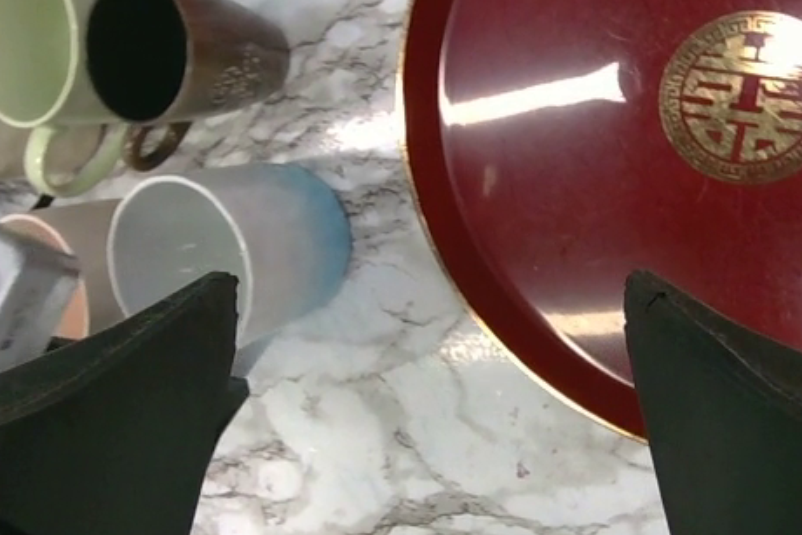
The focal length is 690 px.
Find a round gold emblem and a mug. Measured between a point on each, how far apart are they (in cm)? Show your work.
Round gold emblem: at (752, 89), depth ≈ 28.0 cm
Mug: at (264, 222), depth ≈ 30.9 cm
Offset across the image ≈ 21.5 cm
Depth offset = 30.9 − 28.0 = 2.9 cm
Straight-line distance = √(offset across the image² + depth offset²) = √(21.5² + 2.9²) = 21.7 cm
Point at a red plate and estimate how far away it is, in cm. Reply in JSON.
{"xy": [708, 37], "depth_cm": 28.4}
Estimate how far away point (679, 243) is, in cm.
30.0
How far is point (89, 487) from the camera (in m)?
0.089
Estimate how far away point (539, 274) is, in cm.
32.8
